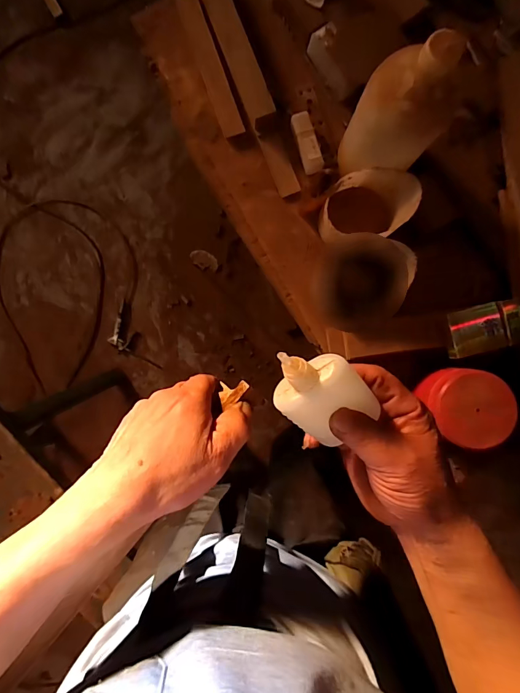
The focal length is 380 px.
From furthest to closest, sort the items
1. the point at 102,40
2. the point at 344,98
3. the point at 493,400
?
the point at 102,40 → the point at 344,98 → the point at 493,400

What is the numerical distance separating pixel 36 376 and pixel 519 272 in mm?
1296

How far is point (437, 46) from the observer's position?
331 millimetres

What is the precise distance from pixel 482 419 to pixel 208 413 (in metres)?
0.346

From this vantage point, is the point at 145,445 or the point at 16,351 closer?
the point at 145,445

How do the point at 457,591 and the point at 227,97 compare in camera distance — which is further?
the point at 227,97

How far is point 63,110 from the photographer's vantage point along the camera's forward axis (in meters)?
1.198

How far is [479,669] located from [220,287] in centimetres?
109.3

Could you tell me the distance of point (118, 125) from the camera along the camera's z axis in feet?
3.988

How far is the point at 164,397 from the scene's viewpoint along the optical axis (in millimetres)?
286

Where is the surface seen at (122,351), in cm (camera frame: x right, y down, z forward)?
(-45.1, 1.7, 122.5)

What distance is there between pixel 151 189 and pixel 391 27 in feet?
2.908

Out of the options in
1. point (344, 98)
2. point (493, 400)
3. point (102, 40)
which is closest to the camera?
point (493, 400)

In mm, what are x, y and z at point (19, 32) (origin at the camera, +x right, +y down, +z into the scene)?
(-763, -999, 1174)

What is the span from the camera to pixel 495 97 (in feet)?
1.648

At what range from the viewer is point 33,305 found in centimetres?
122.4

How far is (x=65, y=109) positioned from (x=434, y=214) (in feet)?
4.105

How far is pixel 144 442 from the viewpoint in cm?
26.2

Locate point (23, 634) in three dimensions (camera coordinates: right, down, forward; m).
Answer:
(-0.155, 0.189, 0.248)

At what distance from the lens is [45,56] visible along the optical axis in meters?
1.182

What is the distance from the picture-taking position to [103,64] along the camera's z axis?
117.1cm

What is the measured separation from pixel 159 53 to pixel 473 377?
60.3cm

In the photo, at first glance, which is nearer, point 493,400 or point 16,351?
point 493,400
